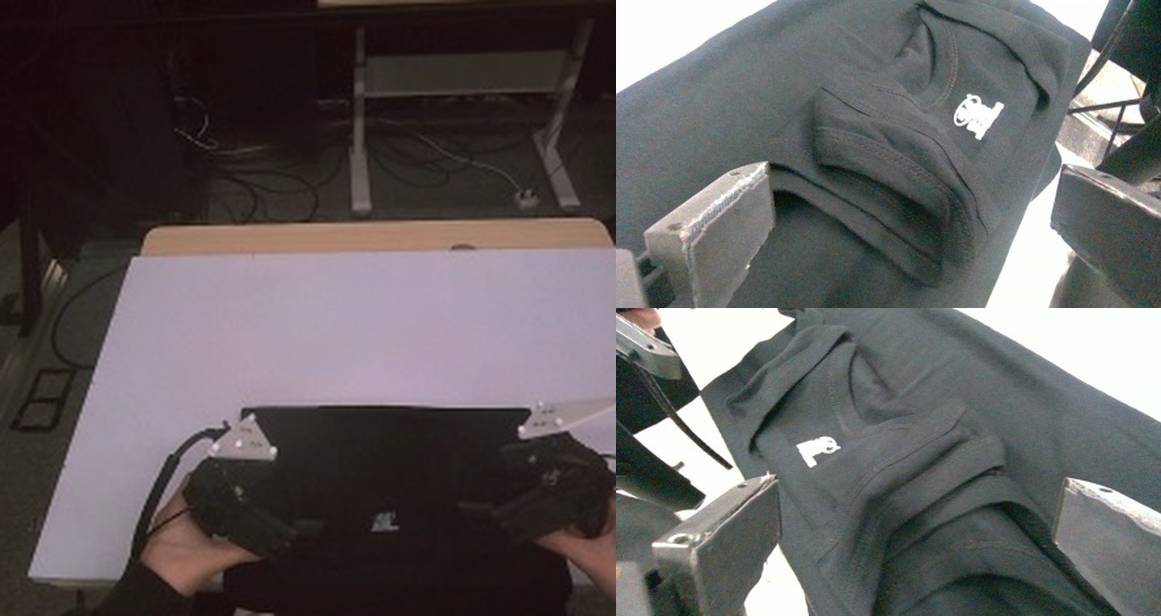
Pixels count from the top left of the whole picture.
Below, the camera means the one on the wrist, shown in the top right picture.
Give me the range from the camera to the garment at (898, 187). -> ~5.1 in.
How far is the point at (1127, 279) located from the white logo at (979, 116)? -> ~5.1 in.
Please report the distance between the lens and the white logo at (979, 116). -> ~7.2 in.
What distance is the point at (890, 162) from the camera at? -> ~5.0 in.
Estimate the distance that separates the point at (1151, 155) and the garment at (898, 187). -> ~18.3 in.
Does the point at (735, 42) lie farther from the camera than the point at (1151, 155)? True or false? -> False.
